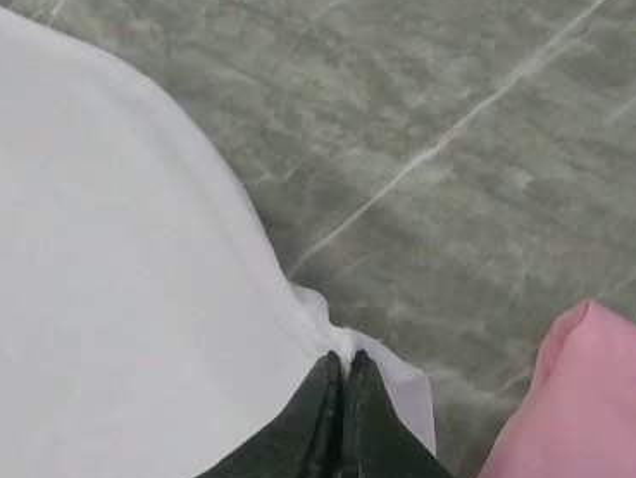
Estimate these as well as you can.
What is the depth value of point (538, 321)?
28.2 centimeters
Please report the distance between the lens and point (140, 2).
30.4 centimeters
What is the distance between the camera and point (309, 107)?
29.7 centimeters
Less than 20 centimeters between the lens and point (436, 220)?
nope
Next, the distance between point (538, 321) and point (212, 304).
13.7 centimeters
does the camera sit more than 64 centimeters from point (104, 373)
nope
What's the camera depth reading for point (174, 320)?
27.8 centimeters
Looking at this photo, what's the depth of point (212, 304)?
27.7 centimeters
